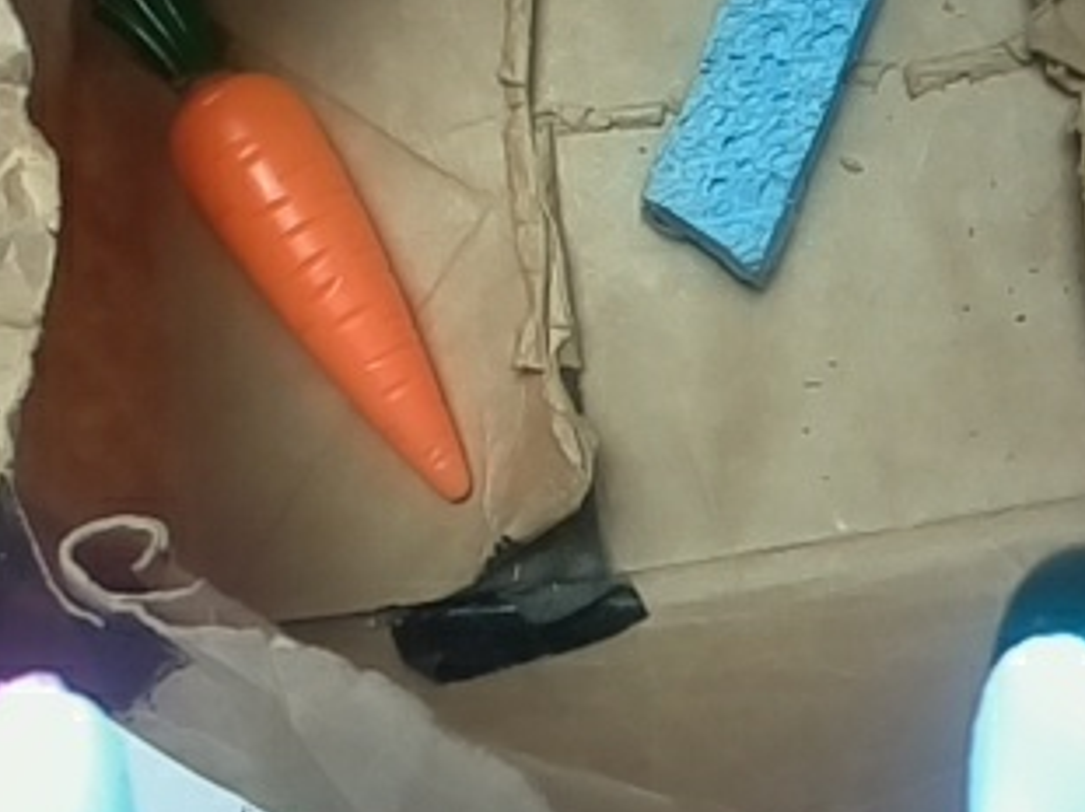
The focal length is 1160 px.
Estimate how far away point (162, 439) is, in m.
0.241
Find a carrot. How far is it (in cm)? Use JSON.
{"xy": [264, 176], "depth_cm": 22.5}
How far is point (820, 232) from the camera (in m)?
0.228
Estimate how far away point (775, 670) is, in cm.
20.2
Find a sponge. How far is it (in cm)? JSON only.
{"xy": [803, 1], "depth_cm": 21.3}
